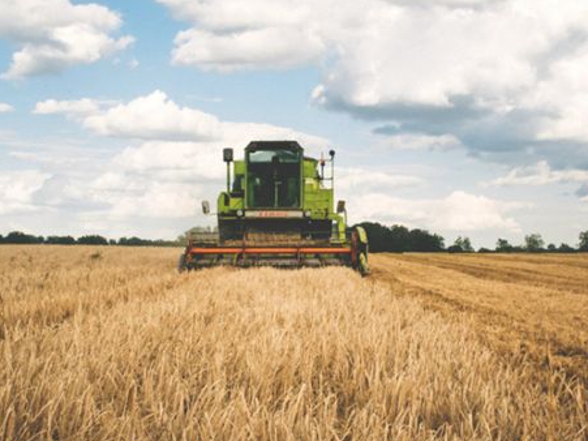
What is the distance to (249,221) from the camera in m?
16.0

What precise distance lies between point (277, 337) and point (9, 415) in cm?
197

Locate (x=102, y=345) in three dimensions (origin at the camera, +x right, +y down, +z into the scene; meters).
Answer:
(-1.26, 0.82, 3.58)

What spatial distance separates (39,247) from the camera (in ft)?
146

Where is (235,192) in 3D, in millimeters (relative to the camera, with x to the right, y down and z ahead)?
(-1809, -857, 16791)

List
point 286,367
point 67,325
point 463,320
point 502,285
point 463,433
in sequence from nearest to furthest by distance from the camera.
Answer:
point 463,433 → point 286,367 → point 67,325 → point 463,320 → point 502,285

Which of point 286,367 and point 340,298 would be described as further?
point 340,298

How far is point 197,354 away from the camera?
356 cm

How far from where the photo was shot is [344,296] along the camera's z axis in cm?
736

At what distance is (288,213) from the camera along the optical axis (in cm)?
1580

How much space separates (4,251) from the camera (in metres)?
32.4

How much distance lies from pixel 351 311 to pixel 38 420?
4.02 m

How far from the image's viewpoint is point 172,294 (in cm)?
729

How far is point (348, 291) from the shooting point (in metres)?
8.07

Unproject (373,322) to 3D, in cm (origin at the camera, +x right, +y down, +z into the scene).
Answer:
(71, 92, 489)

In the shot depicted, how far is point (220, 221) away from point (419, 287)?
6.44 metres

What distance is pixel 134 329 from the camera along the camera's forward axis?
424 centimetres

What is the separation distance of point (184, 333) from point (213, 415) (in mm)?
1979

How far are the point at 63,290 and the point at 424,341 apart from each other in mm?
6049

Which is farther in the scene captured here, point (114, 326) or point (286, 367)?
point (114, 326)

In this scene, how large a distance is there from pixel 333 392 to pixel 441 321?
327cm

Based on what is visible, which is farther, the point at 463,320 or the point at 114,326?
the point at 463,320

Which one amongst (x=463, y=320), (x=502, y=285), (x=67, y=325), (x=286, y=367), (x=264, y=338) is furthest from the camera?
(x=502, y=285)
